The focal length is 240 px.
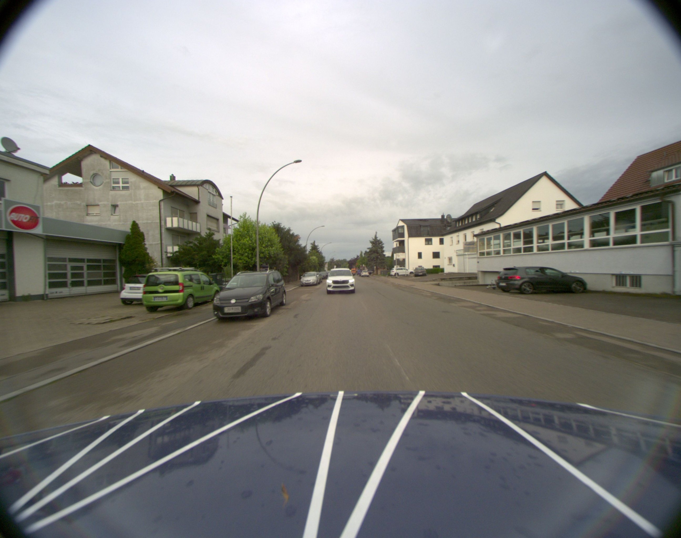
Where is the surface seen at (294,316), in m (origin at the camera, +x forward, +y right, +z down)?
(8.78, -1.75, 1.65)

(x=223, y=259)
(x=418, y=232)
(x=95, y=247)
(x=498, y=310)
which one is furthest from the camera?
(x=418, y=232)

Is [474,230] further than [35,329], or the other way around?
[474,230]

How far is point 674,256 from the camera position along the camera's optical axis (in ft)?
31.5

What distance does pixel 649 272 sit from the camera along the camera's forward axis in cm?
1055

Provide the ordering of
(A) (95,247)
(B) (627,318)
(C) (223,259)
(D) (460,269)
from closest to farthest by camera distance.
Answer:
1. (B) (627,318)
2. (A) (95,247)
3. (C) (223,259)
4. (D) (460,269)

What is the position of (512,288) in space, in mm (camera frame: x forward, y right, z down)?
(12742, 9075, 869)

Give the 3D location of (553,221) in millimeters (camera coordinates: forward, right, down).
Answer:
(15145, 13382, -3161)

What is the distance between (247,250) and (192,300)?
12075 mm

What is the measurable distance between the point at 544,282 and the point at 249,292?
46.8 ft

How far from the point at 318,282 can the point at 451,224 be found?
120 ft

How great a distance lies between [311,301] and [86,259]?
1526cm

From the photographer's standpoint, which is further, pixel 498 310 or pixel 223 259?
pixel 223 259

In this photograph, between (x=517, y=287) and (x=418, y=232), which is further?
(x=418, y=232)

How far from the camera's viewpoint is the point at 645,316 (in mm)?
7363

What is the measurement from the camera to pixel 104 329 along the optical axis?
299 inches

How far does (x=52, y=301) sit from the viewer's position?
13387 mm

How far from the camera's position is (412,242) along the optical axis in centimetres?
4865

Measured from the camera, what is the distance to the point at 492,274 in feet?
72.4

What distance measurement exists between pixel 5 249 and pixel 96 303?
4.50 meters

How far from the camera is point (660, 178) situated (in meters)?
19.6

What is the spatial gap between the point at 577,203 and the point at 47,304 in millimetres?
47129

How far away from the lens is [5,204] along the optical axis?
1111cm
